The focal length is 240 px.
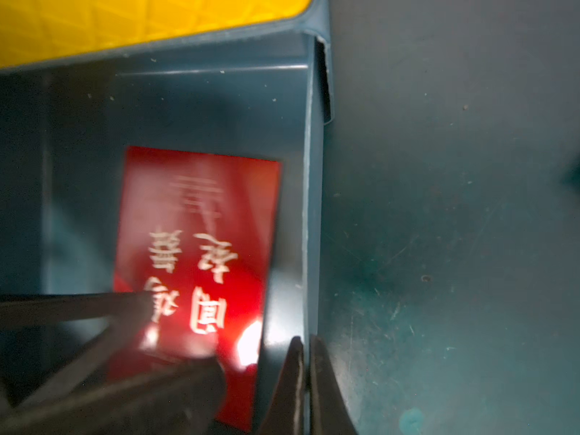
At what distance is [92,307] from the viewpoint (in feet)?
0.41

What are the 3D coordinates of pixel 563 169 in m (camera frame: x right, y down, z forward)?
(0.139, -0.023, 0.118)

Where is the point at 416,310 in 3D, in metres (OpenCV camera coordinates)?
(0.070, 0.048, 0.132)

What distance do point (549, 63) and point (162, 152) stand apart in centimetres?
21.7

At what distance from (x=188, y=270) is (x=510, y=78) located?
0.665 ft

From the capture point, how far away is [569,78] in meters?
0.12

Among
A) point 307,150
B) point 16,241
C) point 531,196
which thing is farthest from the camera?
point 16,241

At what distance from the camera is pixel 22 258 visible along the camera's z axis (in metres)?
0.17

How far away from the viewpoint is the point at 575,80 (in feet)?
0.38

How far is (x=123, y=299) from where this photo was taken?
135mm

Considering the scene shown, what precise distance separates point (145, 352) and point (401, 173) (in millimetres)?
182

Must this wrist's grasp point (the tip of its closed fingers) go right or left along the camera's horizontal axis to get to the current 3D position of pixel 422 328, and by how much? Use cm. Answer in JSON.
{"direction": "right", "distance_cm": 6.8}

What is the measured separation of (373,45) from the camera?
135 millimetres

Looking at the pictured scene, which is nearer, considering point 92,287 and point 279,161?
point 279,161

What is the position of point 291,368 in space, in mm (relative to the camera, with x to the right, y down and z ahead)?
(1, 45, 79)

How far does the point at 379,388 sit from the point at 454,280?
69 millimetres

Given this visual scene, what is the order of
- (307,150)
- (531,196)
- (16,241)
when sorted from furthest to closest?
(16,241) > (531,196) > (307,150)

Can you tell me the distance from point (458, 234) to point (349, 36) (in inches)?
4.70

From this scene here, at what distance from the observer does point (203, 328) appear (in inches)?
5.78

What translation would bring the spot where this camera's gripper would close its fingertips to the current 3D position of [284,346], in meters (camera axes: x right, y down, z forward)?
(-0.007, 0.021, 0.048)

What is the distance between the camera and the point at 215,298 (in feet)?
0.47

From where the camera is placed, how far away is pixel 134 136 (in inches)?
6.26

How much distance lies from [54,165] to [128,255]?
0.283ft

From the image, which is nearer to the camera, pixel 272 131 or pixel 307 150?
pixel 307 150

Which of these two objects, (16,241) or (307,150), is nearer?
(307,150)

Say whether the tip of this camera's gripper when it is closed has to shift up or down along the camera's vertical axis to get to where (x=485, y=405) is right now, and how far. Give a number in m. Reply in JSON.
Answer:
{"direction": "down", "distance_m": 0.043}

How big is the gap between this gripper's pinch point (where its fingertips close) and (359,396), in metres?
0.07
